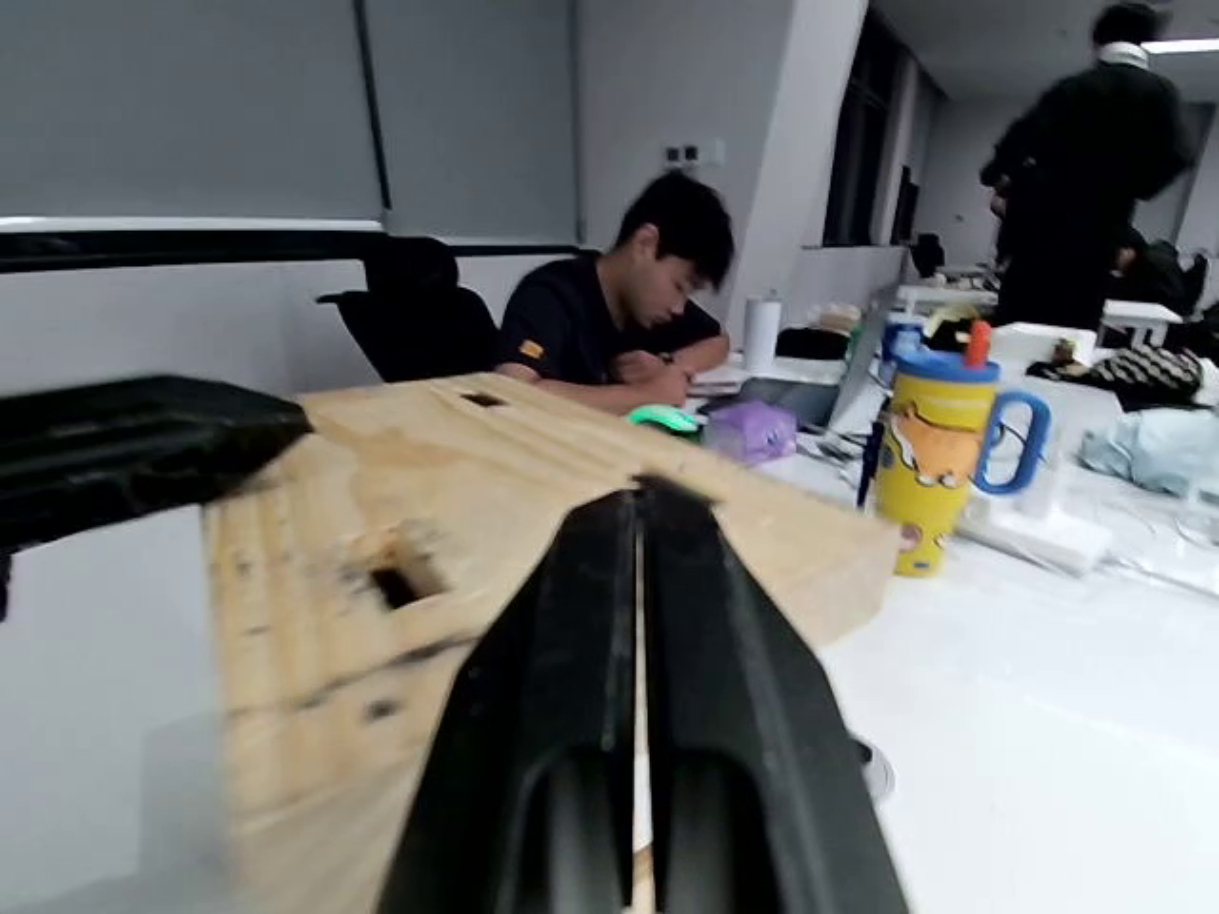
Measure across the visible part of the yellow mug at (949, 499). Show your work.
True span ~ 20.1 cm
Edge pixels: (934, 571), (979, 367)
Span in the image = sqrt((979 - 934)**2 + (571 - 367)**2) = 209 px
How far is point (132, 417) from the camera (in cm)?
15.2
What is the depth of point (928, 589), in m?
0.55
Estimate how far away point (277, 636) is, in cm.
11.7
